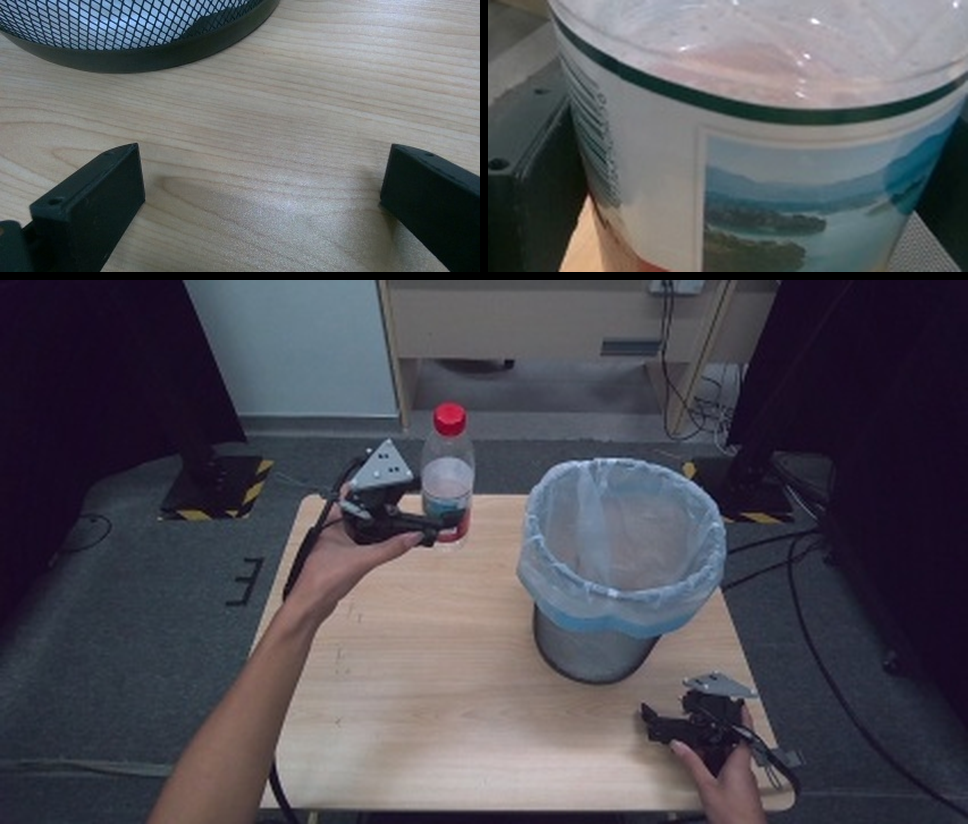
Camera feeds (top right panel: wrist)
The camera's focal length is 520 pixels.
Question: Check whether the distance from the camera to the bottle at (768, 152) exceeds 8 centimeters.
1. Yes
2. No
Answer: 2

Question: Determine the distance from pixel (540, 10) to the bottle at (768, 152).
1. 24.9 centimeters
2. 194.5 centimeters
3. 98.0 centimeters
4. 49.4 centimeters
Answer: 2

Question: Nearer to camera: pixel (699, 138), or pixel (540, 10)?
1. pixel (699, 138)
2. pixel (540, 10)
Answer: 1

Question: How far away does pixel (753, 240) sit from the point where this was shot?
1. 6.8 centimeters
2. 2.1 centimeters
3. 3.8 centimeters
4. 12.3 centimeters
Answer: 1

Question: Depth estimate for pixel (779, 258), please.
1. 10.1 centimeters
2. 7.0 centimeters
Answer: 2

Question: depth of pixel (716, 230)
1. 14.4 centimeters
2. 31.0 centimeters
3. 6.7 centimeters
4. 3.1 centimeters
Answer: 3

Question: Does the gap between the lens and pixel (512, 185) exceed 4 centimeters?
1. Yes
2. No
Answer: 1

